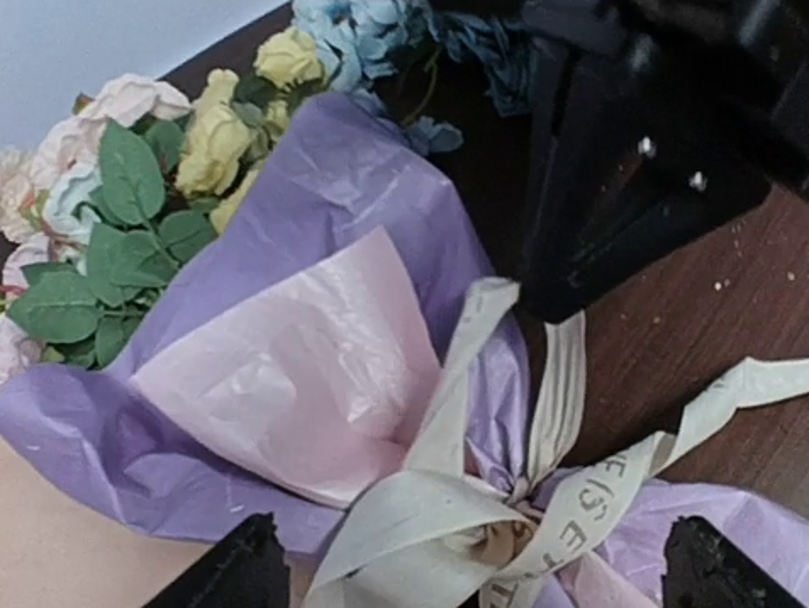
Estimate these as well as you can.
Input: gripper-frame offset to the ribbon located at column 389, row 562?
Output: It's 20 millimetres to the left, 29 millimetres down and 17 millimetres forward.
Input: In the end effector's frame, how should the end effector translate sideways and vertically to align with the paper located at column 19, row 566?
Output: In the gripper's frame, pointing the fingers straight at the paper located at column 19, row 566 calls for a shift of 235 millimetres to the left and 143 millimetres down.
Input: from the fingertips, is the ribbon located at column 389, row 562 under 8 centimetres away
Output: Yes.
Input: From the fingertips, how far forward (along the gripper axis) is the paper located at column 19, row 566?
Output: About 53 millimetres, forward only.
